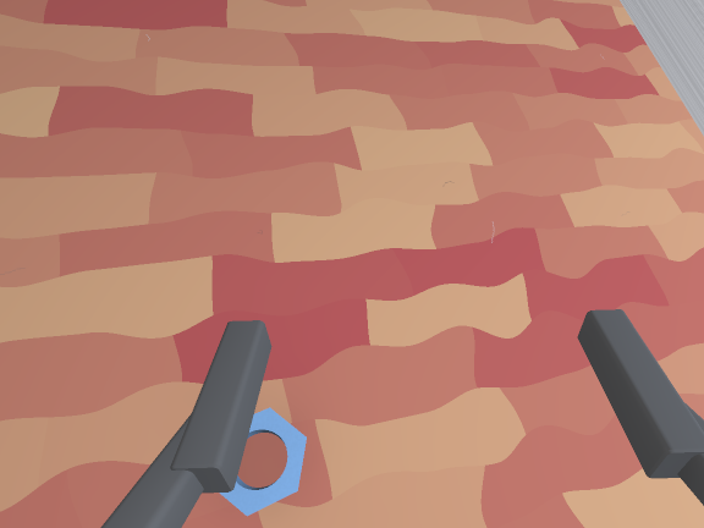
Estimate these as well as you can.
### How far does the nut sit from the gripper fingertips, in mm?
59

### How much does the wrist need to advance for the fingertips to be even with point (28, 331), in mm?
13

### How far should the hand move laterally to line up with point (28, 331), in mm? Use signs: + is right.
-128

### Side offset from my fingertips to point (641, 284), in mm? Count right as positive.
113

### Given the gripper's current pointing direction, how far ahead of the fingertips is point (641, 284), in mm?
67

